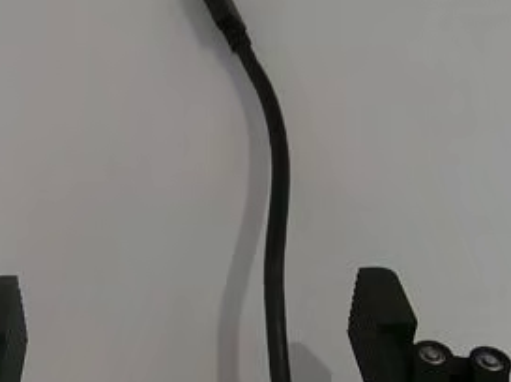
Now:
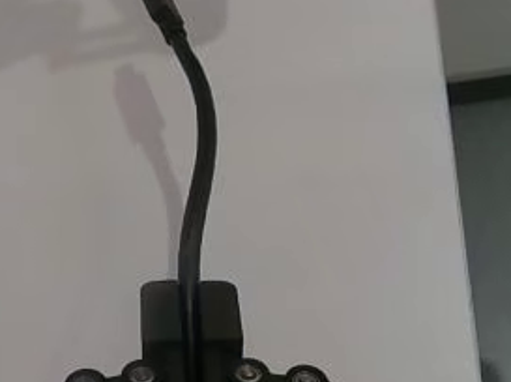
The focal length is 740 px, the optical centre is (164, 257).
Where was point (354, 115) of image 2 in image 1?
out of view
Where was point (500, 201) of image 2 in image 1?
out of view
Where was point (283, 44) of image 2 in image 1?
out of view
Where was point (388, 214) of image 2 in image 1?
out of view
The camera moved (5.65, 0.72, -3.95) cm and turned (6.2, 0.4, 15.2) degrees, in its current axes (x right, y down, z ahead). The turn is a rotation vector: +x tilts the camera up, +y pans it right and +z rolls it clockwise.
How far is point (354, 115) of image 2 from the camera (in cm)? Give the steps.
Same point in image 1: out of view, so can't triangulate
Estimated depth ≈ 27.0 cm
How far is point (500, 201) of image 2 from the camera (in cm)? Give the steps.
Same point in image 1: out of view, so can't triangulate
Estimated depth ≈ 103.9 cm
